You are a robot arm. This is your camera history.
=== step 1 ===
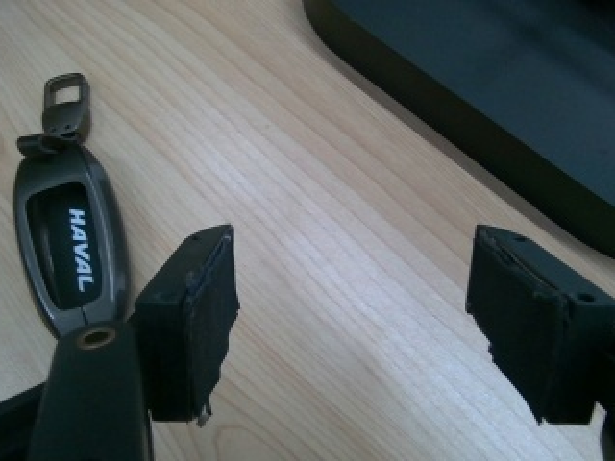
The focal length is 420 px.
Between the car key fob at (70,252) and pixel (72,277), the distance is 1.1 cm.
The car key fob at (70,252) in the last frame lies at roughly 17.5 cm from the camera.
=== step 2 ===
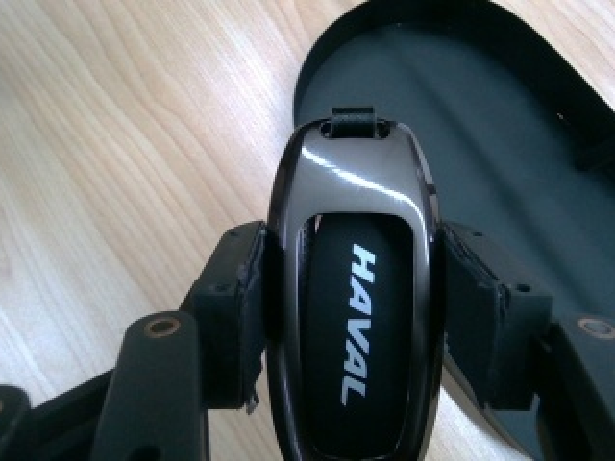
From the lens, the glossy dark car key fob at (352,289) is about 8.9 cm away.
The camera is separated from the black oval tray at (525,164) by 24.6 cm.
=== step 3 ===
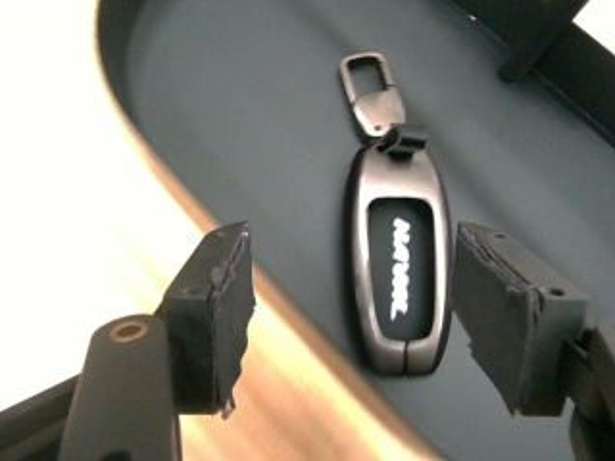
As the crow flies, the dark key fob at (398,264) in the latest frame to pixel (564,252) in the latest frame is 7.3 cm.
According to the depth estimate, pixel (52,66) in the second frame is 26.0 cm from the camera.
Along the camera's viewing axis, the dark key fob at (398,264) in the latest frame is 15.4 cm out.
